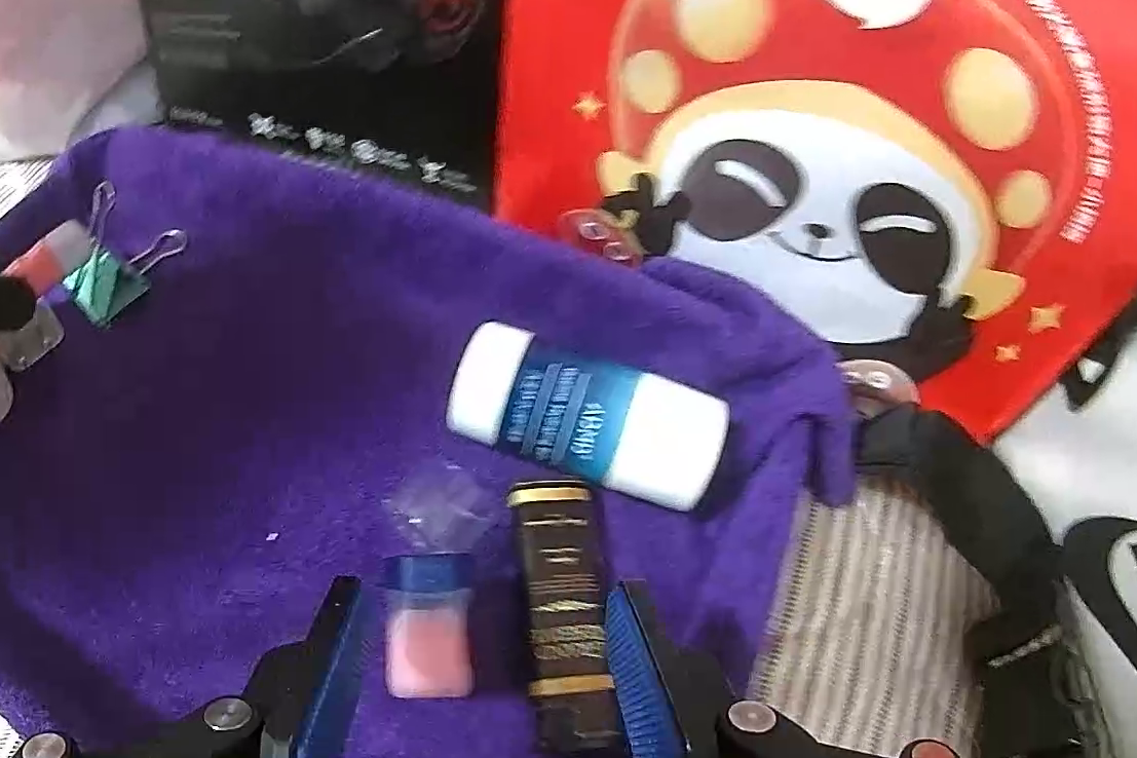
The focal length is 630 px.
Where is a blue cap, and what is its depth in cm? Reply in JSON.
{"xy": [405, 571], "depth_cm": 14.3}
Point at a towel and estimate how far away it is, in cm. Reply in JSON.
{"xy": [177, 483], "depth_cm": 18.6}
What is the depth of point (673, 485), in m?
0.169
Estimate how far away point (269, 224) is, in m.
0.234
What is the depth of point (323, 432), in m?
0.198
